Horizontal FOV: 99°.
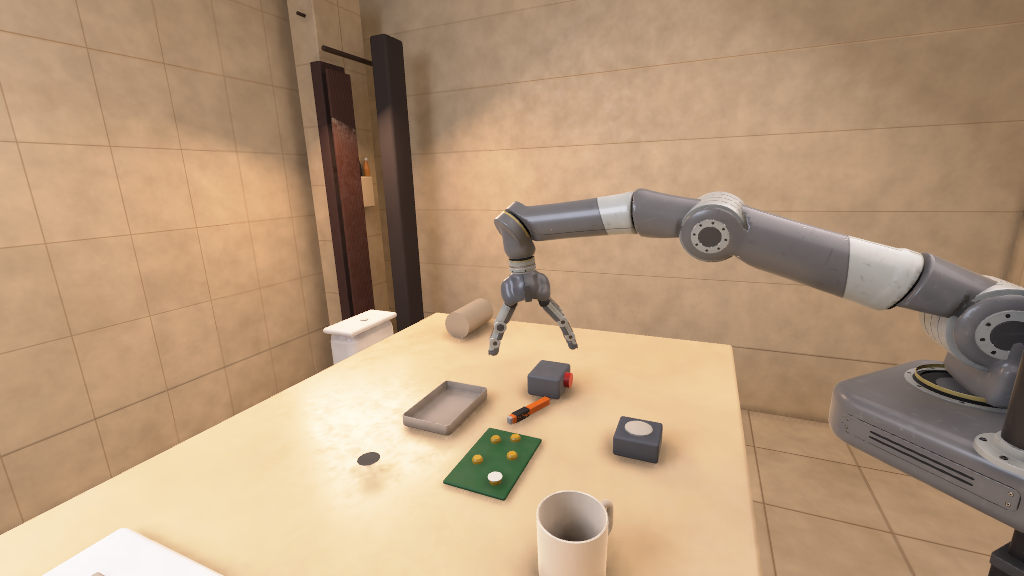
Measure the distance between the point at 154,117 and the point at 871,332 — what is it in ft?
12.45

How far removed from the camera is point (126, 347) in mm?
2087

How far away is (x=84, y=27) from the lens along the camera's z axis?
1.87m

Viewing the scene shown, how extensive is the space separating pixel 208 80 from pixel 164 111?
1.016 ft

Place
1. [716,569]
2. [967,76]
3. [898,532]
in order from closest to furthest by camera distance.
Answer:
1. [716,569]
2. [898,532]
3. [967,76]

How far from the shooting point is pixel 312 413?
1104mm

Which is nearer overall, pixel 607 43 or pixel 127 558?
pixel 127 558

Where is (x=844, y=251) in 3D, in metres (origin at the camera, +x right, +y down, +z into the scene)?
(0.495, -0.054, 0.655)

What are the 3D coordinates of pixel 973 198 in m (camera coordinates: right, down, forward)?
(2.159, -0.419, 2.057)

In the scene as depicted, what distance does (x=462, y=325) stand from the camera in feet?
5.18

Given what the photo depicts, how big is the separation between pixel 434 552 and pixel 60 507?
0.71m

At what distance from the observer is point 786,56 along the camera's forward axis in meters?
2.21

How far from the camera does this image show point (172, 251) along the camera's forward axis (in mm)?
2239

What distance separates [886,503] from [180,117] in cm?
377.5

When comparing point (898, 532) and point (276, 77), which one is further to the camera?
point (276, 77)

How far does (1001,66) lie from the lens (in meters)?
1.92

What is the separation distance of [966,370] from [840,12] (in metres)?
2.21

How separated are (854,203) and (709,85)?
0.96 metres

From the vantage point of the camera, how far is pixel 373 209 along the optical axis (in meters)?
3.06

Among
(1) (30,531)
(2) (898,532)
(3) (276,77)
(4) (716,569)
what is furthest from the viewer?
(3) (276,77)

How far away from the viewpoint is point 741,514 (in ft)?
2.43

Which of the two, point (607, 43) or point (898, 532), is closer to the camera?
point (898, 532)

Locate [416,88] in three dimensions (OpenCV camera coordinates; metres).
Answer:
(-0.667, -1.392, 3.069)
